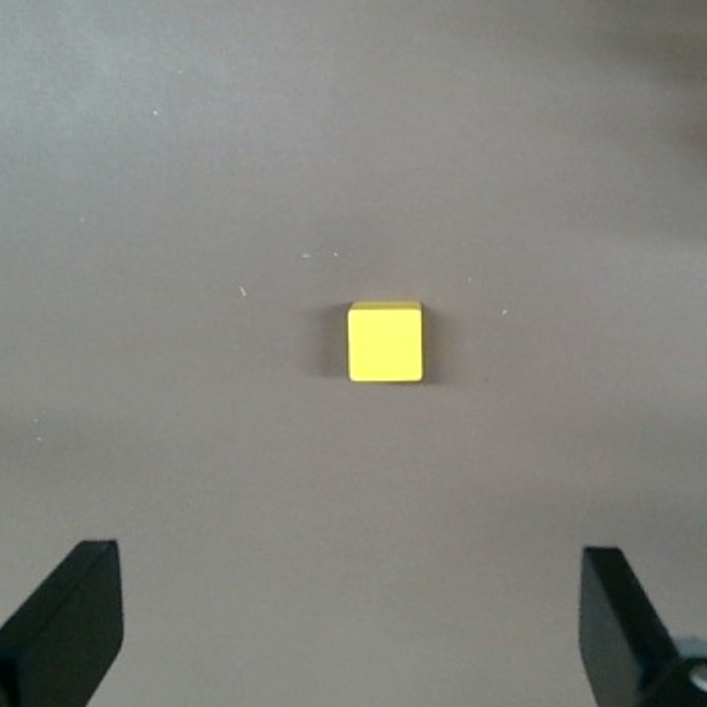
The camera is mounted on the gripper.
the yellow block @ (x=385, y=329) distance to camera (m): 0.535
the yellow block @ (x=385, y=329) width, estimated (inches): 2.0
